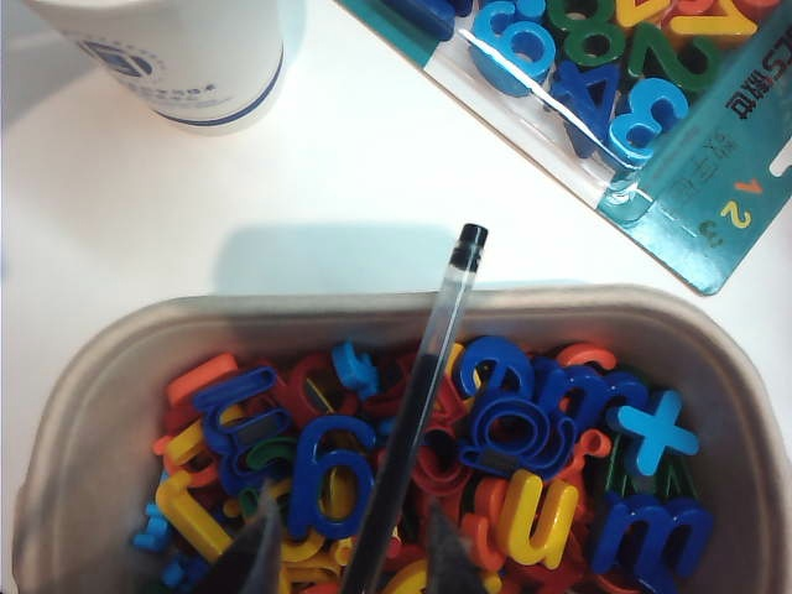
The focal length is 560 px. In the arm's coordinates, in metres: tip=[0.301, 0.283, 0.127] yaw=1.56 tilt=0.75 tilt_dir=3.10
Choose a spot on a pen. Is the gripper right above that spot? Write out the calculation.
Pen: at (415, 415)
Spot straight below the gripper: (366, 475)
Gap right in the image ≈ 0.012 m
Gap up in the image ≈ 0.016 m
Image right, in the arm's axes = (cos(yaw), sin(yaw)) = (cos(1.56), sin(1.56)) = (0.011, 1.000)
Image up, in the arm's axes = (-sin(yaw), cos(yaw)) = (-1.000, 0.011)
Move = gap right × image right + gap up × image up = 0.012 × (0.011, 1.000) + 0.016 × (-1.000, 0.011) = (-0.016, 0.012) m
New position = tip + move = (0.301, 0.283) + (-0.016, 0.012) = (0.285, 0.295) m
Distance to move = √((-0.016)² + 0.012²) = 0.02000 m
Lined up (within 0.02 m)? 0.02000 ≥ 0.02, so no
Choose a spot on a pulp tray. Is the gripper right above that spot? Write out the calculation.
Pulp tray: at (100, 373)
Spot straight below the gripper: (366, 475)
Gap right in the image ≈ -0.068 m
Gap up in the image ≈ 0.024 m
Image right, in the arm's axes = (cos(yaw), sin(yaw)) = (cos(1.56), sin(1.56)) = (0.011, 1.000)
Image up, in the arm's axes = (-sin(yaw), cos(yaw)) = (-1.000, 0.011)
Move = gap right × image right + gap up × image up = -0.068 × (0.011, 1.000) + 0.024 × (-1.000, 0.011) = (-0.025, -0.068) m
New position = tip + move = (0.301, 0.283) + (-0.025, -0.068) = (0.276, 0.215) m
Distance to move = √((-0.025)² + (-0.068)²) = 0.072 m
Lined up (within 0.02 m)? 0.072 ≥ 0.02, so no
